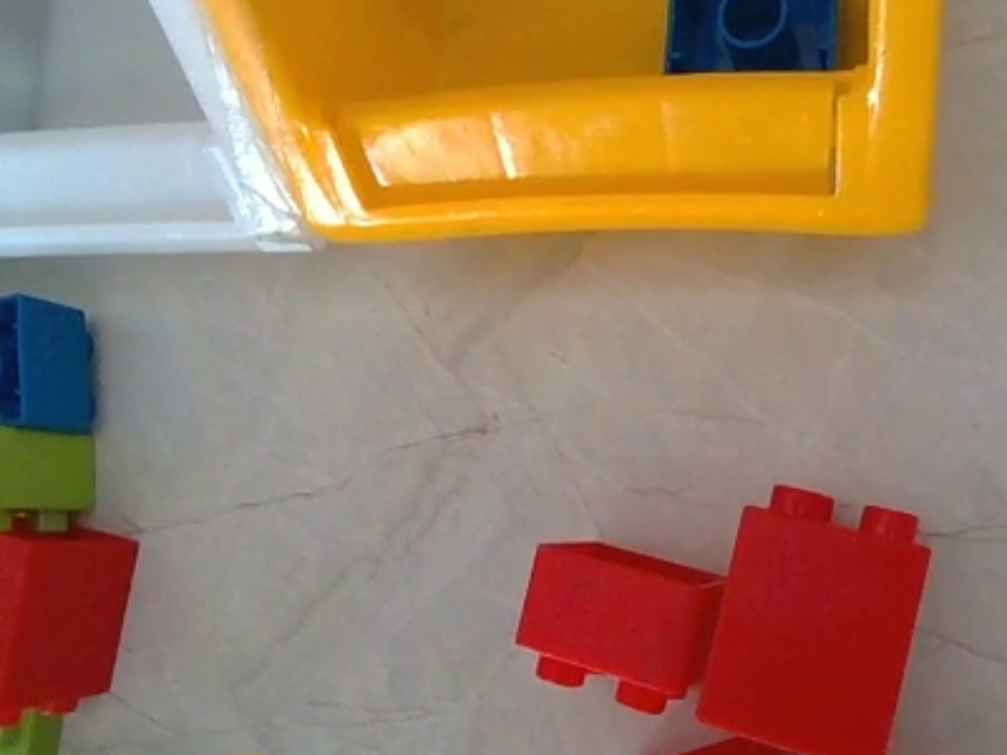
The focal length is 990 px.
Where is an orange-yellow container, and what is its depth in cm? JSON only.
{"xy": [436, 8], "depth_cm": 22.3}
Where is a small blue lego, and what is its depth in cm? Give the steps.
Location: (11, 356)
Endpoints: (10, 295), (10, 424)
Span in pixels = 424 - 295 = 129 px
Actual span: about 3.1 cm
Depth = focal length * actual span / span in pixels = 990 * 3.1 / 129 = 23.8 cm
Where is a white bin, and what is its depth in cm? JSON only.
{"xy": [61, 147], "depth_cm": 20.5}
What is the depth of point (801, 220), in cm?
17.1
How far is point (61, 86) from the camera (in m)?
0.262
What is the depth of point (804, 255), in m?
0.201
